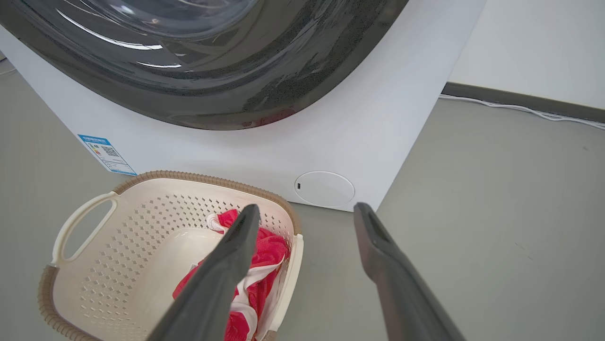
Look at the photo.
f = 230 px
additional distance pixel (84, 141) beyond pixel (367, 100)	7 inches
more remote of pixel (38, 249) and pixel (125, 247)	Pixel (38, 249)
distance camera to pixel (278, 260)	13 inches
depth difference (pixel (334, 317) farther than pixel (245, 36))	6 inches
spatial distance pixel (125, 247) to pixel (84, 141)	10 inches
